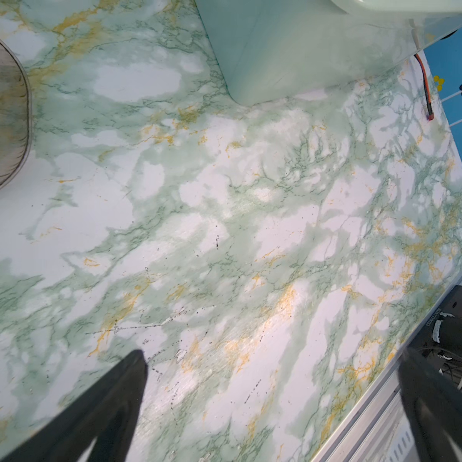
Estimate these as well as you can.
fingers to the pale green plastic bin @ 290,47 forward along the gripper's axis (m) = 0.192
shift to point the jaws at the pale green plastic bin (m; positive means right and down) = (0.019, -0.109)
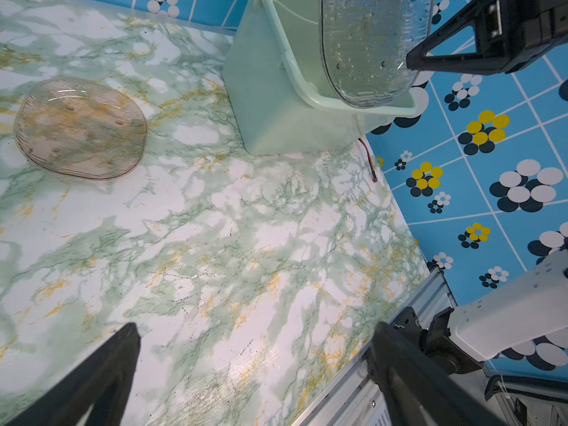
fingers to the pale green plastic bin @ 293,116 forward along the gripper's axis (m) = 0.322
shift to point the jaws at the pale green plastic bin (m; positive means right and down) = (0.066, -0.030)
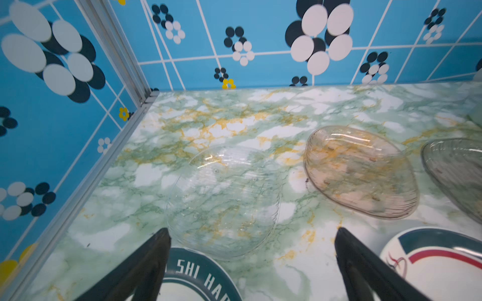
fingers to the plate @ 434,256 forward along the gripper's axis (m) = 0.047
shift to point the jaws at the plate @ 434,256 (m; count right and down as positive) = (0.199, 0.098)
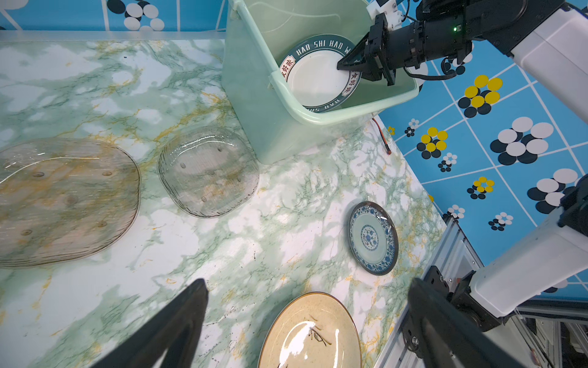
fingers to the plate @ 313,338 forward along the gripper's axis (m) = 0.128
shift to point the jaws at the plastic bin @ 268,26 (m; positive means right and down) = (-0.065, -0.143)
